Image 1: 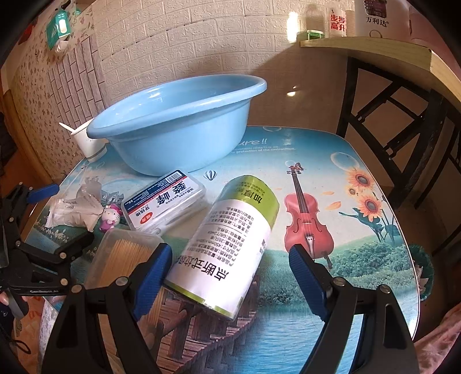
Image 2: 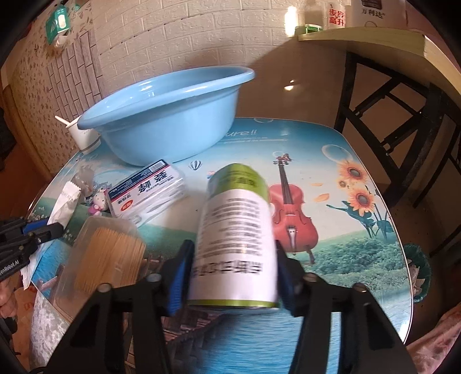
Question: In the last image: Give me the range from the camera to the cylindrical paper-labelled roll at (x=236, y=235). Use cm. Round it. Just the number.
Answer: 9

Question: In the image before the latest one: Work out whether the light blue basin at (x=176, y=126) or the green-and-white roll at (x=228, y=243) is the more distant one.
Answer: light blue basin

